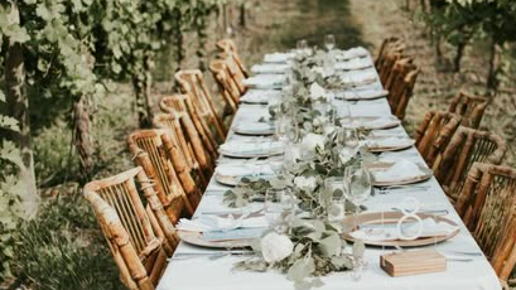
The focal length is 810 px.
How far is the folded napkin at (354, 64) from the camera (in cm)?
589.1
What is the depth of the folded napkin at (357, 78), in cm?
534.4
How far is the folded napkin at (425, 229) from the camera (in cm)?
256.4
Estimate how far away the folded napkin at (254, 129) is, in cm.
410.2
